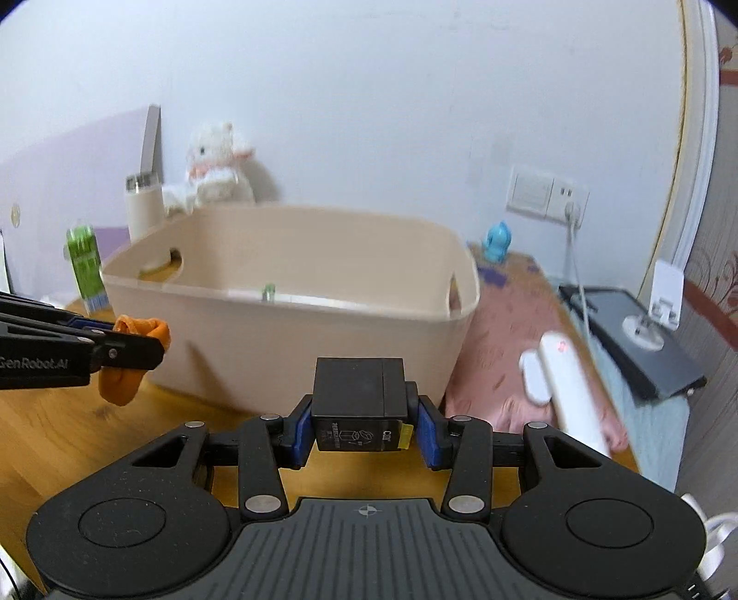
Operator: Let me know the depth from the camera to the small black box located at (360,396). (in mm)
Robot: Roughly 125 millimetres.
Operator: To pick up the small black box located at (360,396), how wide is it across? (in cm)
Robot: Close to 3.5 centimetres.
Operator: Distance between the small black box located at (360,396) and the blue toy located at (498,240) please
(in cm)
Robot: Looks like 53.9 centimetres.
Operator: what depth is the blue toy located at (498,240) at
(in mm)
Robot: The blue toy located at (498,240) sits about 577 millimetres away.
